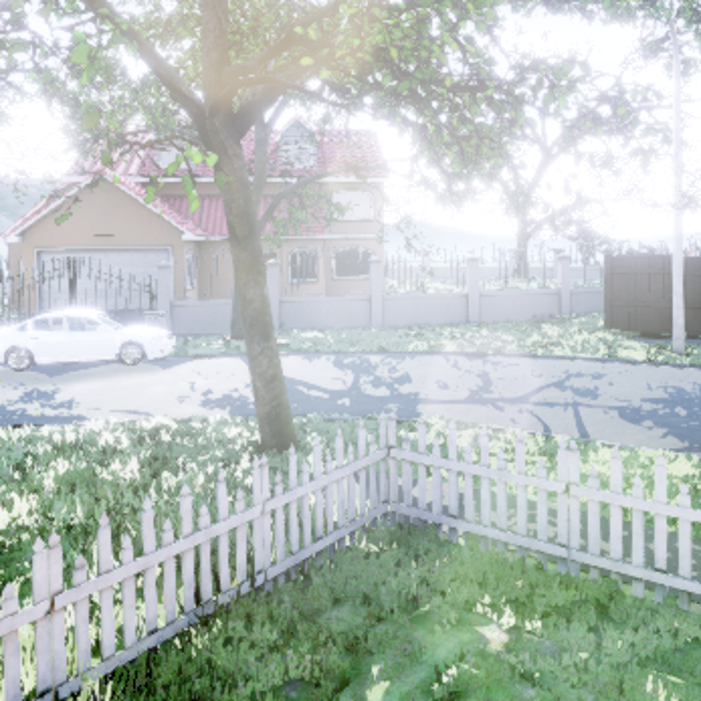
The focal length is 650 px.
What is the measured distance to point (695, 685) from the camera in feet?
14.3

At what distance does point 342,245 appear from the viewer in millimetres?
33439

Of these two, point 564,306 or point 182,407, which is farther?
point 564,306

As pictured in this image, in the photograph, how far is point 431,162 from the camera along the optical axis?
7.45 meters

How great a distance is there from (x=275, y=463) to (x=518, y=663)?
5.15 m

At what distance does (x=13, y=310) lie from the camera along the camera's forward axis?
32742mm

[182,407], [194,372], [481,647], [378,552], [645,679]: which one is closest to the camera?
[645,679]

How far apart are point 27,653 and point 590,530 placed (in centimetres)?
435

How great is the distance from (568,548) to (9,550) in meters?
5.29

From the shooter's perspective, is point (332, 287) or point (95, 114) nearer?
point (95, 114)

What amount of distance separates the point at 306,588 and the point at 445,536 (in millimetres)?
1770

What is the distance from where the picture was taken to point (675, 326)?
15.9 m

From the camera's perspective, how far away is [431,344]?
19701 millimetres

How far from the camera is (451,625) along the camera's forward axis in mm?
5156

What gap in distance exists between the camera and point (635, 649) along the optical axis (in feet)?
15.4

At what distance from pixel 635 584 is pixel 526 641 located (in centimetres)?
131

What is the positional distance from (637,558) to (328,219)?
21.2 metres

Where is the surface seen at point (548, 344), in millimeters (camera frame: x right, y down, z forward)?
(5865, -230, 18613)

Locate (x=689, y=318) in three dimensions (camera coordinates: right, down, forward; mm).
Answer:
(10369, -1002, 18747)

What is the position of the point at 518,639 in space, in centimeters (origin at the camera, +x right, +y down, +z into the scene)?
(125, 207, 492)

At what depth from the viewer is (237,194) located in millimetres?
8834

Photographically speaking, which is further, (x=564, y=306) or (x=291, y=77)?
(x=564, y=306)

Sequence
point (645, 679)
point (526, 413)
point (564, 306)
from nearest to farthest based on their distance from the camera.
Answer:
1. point (645, 679)
2. point (526, 413)
3. point (564, 306)
